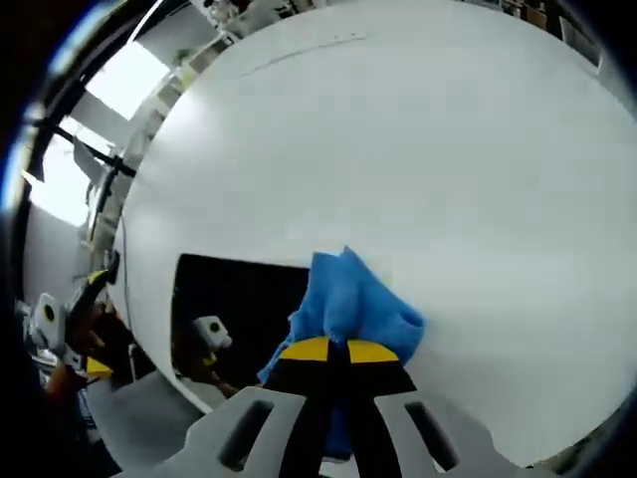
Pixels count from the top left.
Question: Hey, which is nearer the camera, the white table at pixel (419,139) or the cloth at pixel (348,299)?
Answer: Going with the cloth.

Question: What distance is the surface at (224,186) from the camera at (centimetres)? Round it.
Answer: I'd say 21 centimetres.

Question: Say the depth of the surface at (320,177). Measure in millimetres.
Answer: Roughly 166 millimetres.

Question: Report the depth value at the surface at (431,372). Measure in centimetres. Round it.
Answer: 10 centimetres, roughly.

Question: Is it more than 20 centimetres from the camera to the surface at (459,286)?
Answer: no

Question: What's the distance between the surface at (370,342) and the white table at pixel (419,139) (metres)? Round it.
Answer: Close to 0.15 metres.

